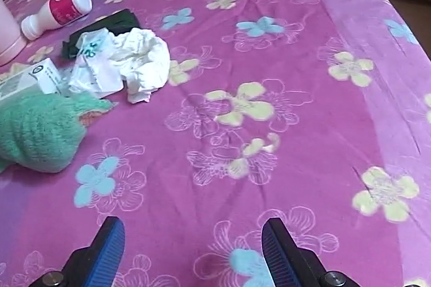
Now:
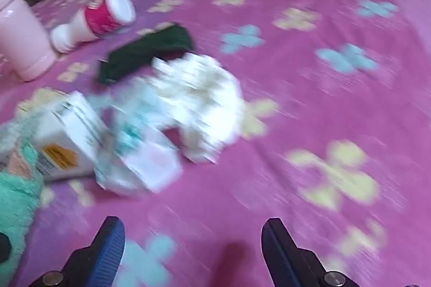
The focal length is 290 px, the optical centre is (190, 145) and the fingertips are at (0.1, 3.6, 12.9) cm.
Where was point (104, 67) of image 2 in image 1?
[66, 46]
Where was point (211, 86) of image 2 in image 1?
[149, 50]
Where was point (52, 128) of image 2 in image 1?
[28, 84]
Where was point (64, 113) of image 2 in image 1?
[38, 72]
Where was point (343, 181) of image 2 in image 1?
[247, 108]
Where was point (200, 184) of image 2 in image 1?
[139, 118]
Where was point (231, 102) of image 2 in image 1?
[163, 60]
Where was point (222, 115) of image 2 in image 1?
[154, 68]
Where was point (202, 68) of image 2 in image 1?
[143, 38]
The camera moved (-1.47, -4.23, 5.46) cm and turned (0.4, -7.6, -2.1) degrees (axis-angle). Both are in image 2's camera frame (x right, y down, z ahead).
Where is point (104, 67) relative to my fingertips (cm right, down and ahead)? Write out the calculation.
Same point in image 1: (66, 46)
Lens distortion: too large to triangulate
Depth ≈ 25.8 cm
Right of the camera ≈ -8.1 cm
Down from the camera ≈ -7.4 cm
From the fingertips = (right, down, depth) - fingertips = (-8.1, -7.4, 25.8) - (0.1, 3.6, 12.9) = (-8.2, -11.0, 12.9) cm
Would the fingertips close on that exact spot? no
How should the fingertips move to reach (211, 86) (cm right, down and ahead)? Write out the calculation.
Same point in image 1: (149, 50)
Lens distortion: too large to triangulate
Depth ≈ 18.4 cm
Right of the camera = (x - centre x) × depth / focal length = (211 - 190) × 18.4 / 290 = 1.3 cm
Down from the camera = (y - centre y) × depth / focal length = (86 - 145) × 18.4 / 290 = -3.7 cm
From the fingertips = (right, down, depth) - fingertips = (1.3, -3.7, 18.4) - (0.1, 3.6, 12.9) = (1.2, -7.3, 5.5) cm
Would the fingertips close on that exact spot? no
